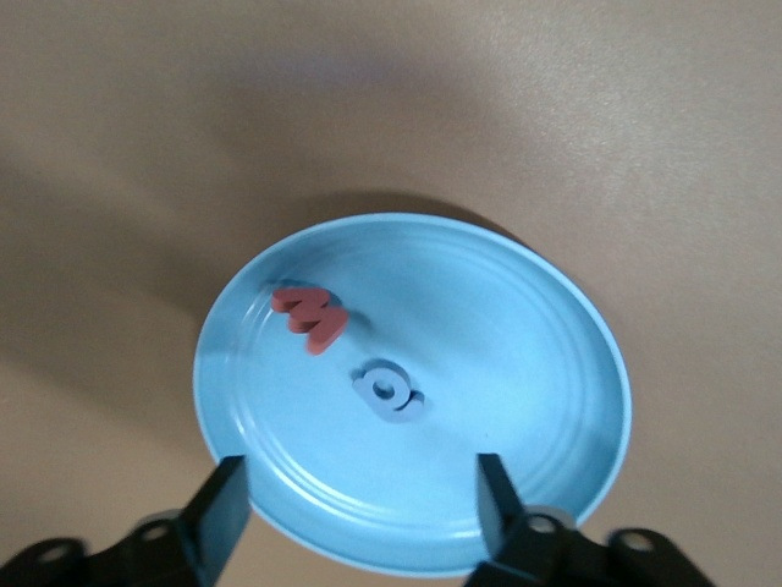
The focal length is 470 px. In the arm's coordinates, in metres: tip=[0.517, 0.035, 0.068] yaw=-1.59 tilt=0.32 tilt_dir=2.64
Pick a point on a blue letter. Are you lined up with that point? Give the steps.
Blue letter: pixel (387, 394)
Where the gripper would land: (388, 374)
Gap right in the image ≈ -0.001 m
Gap up in the image ≈ -0.012 m
Image right, in the arm's axes = (cos(yaw), sin(yaw)) = (cos(-1.59), sin(-1.59)) = (-0.019, -1.000)
Image up, in the arm's axes = (-sin(yaw), cos(yaw)) = (1.000, -0.019)
Move = gap right * image right + gap up * image up = -0.001 * (-0.019, -1.000) + (-0.012) * (1.000, -0.019) = (-0.012, 0.001) m
New position = tip + move = (0.517, 0.035) + (-0.012, 0.001) = (0.505, 0.036) m
Distance to move = sqrt((-0.012)^2 + 0.001^2) = 0.012 m
Lined up (within 0.02 m)? 0.012 < 0.02, so yes
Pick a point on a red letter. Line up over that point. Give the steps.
Red letter: pixel (309, 317)
Where the gripper would land: (388, 374)
Gap right in the image ≈ -0.034 m
Gap up in the image ≈ 0.030 m
Image right, in the arm's axes = (cos(yaw), sin(yaw)) = (cos(-1.59), sin(-1.59)) = (-0.019, -1.000)
Image up, in the arm's axes = (-sin(yaw), cos(yaw)) = (1.000, -0.019)
Move = gap right * image right + gap up * image up = -0.034 * (-0.019, -1.000) + 0.030 * (1.000, -0.019) = (0.031, 0.033) m
New position = tip + move = (0.517, 0.035) + (0.031, 0.033) = (0.548, 0.068) m
Distance to move = sqrt(0.031^2 + 0.033^2) = 0.045 m
Already lined up (within 0.02 m)? 0.045 >= 0.02, so no
